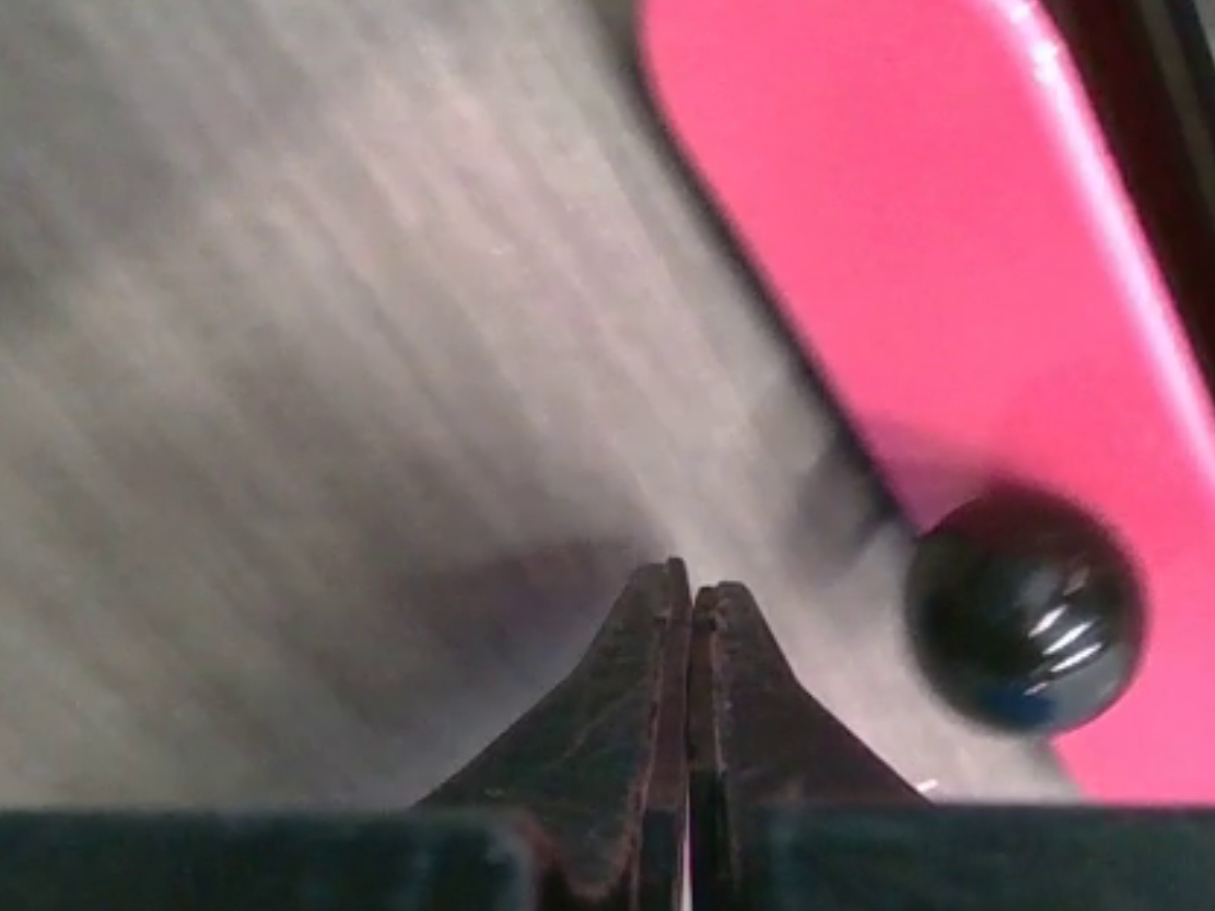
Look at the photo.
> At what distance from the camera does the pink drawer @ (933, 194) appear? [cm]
approximately 13.3 cm
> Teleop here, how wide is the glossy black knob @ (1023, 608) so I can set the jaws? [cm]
approximately 2.8 cm
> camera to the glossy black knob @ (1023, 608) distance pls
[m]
approximately 0.152 m
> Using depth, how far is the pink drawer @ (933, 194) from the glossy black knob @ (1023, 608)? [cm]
approximately 5.2 cm
